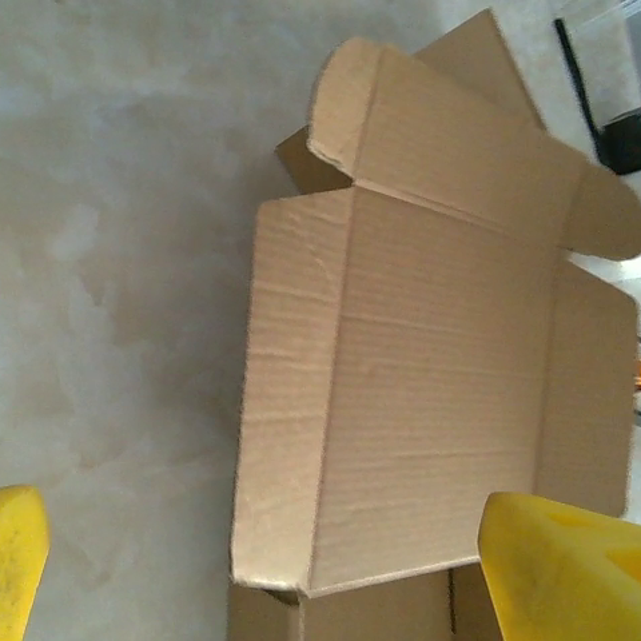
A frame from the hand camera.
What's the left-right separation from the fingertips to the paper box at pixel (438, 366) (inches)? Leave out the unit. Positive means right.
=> 3
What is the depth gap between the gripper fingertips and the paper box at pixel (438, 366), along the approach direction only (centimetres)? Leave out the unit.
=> 11
